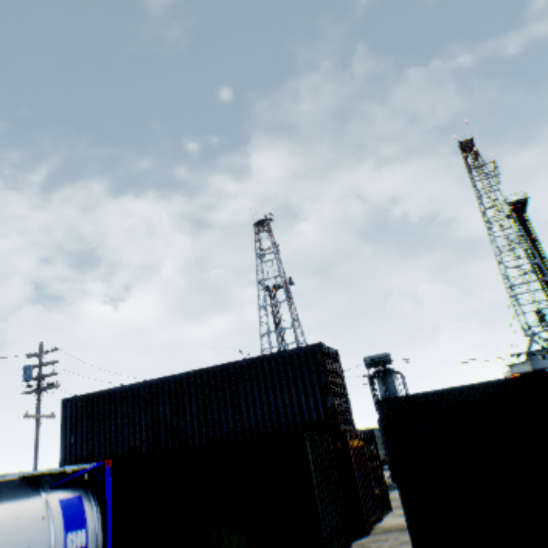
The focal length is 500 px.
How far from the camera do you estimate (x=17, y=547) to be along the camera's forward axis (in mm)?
9779

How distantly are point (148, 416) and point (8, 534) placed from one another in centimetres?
1148

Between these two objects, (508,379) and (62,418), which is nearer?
(508,379)

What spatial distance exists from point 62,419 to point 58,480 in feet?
38.6

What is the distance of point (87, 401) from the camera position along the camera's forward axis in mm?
22282

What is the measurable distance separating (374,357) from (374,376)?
2.35 meters

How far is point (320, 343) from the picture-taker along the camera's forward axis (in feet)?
63.5

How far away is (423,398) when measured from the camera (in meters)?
5.78

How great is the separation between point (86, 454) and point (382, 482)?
12.2 meters

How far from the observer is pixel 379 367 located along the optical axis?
3638cm

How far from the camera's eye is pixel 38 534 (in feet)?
33.8

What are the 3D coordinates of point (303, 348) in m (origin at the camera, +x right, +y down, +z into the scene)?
(0.97, 2.78, 19.58)

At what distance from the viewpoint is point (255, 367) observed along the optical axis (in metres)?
20.1

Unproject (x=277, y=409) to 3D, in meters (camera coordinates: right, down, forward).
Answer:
(-0.03, 4.94, 19.43)

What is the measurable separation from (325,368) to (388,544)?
5506 mm

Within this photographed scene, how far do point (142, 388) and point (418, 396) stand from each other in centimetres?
1763

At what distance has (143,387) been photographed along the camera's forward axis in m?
21.5

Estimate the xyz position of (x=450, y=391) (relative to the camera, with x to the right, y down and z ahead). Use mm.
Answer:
(1814, 1219, 5707)

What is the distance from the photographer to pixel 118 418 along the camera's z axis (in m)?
21.5
